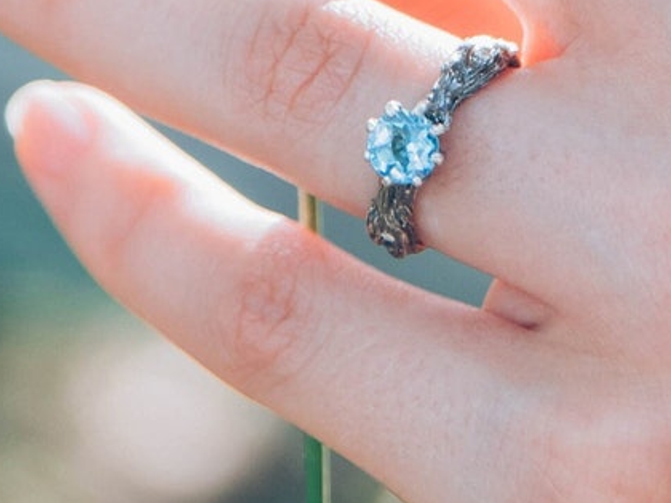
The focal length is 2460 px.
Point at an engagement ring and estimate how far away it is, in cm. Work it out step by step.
Position in the image: (422, 139)
Edges: (369, 233), (480, 40)
Apparent size = √((480 - 369)² + (233 - 40)²) = 223 px
Physical size ≈ 1.9 cm
Depth = focal length · physical size / apparent size = 2460 · 1.9 / 223 = 21.0 cm
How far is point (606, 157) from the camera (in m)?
0.205
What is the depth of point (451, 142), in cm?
20.9
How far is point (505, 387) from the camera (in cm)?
20.8
